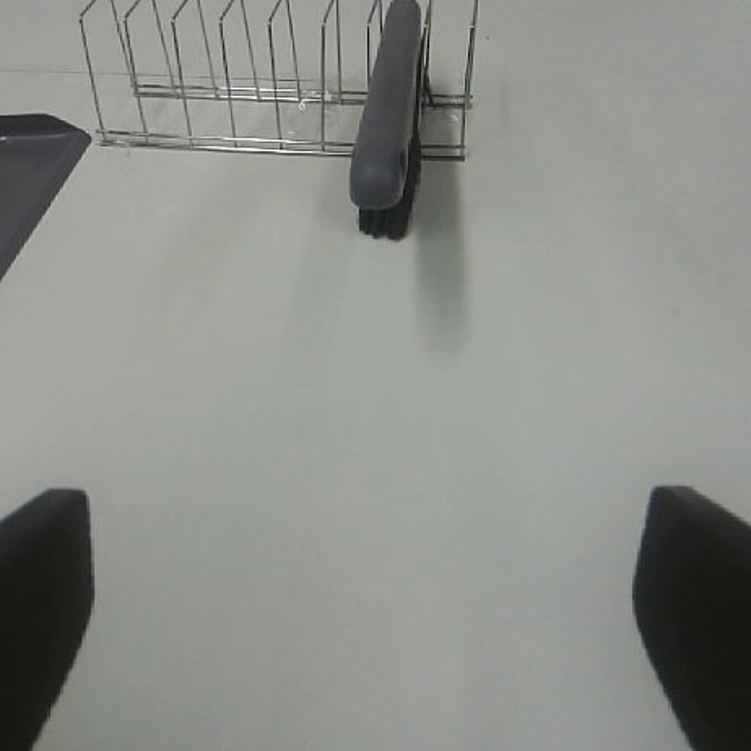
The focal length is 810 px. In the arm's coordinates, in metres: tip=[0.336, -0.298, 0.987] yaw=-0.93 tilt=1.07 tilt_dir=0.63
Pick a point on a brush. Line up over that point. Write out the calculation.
Brush: pixel (384, 108)
Where the gripper would land: below the picture
Gap right in the picture ≈ 0.021 m
Gap up in the picture ≈ 0.363 m
Picture right, in the arm's axes = (cos(yaw), sin(yaw)) = (cos(-0.93), sin(-0.93)) = (0.598, -0.802)
Picture up, in the arm's axes = (-sin(yaw), cos(yaw)) = (0.802, 0.598)
Move = gap right × picture right + gap up × picture up = 0.021 × (0.598, -0.802) + 0.363 × (0.802, 0.598) = (0.304, 0.200) m
New position = tip + move = (0.336, -0.298) + (0.304, 0.200) = (0.640, -0.098) m
Length of the move = √(0.304² + 0.200²) = 0.364 m
Lined up to begin with (within 0.02 m)? 0.364 ≥ 0.02, so no
